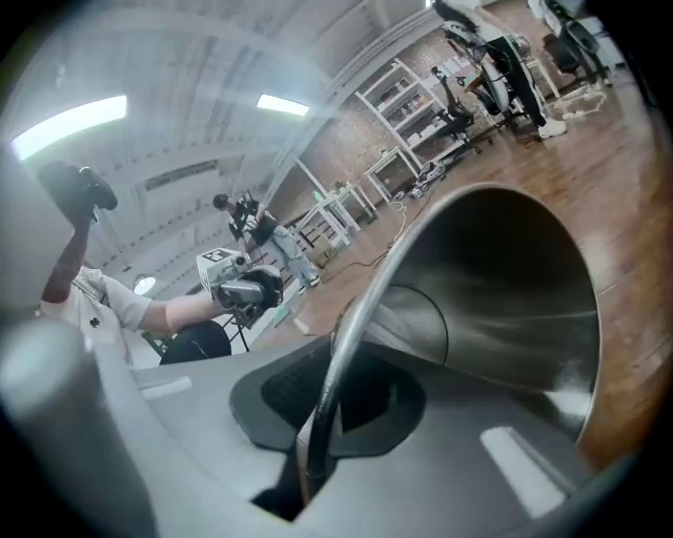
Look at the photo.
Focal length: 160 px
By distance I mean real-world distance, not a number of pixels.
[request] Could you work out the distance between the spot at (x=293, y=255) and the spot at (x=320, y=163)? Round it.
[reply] Straight line: 252 centimetres.
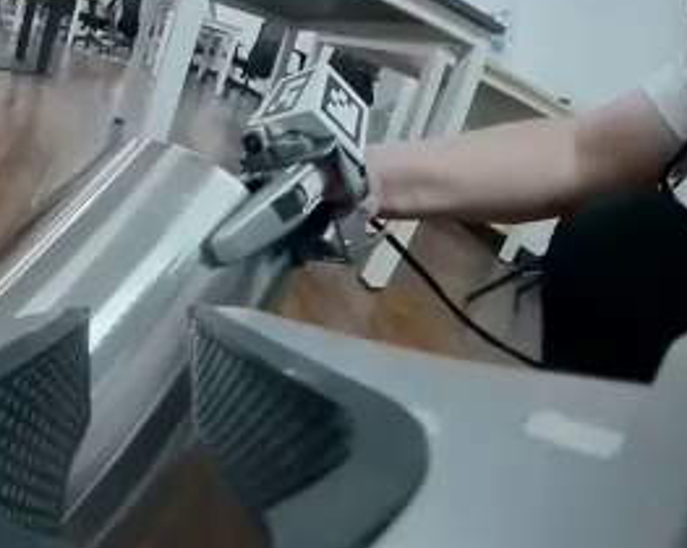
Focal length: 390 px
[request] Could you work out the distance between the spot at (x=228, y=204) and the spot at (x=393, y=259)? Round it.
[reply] Straight line: 71 centimetres.
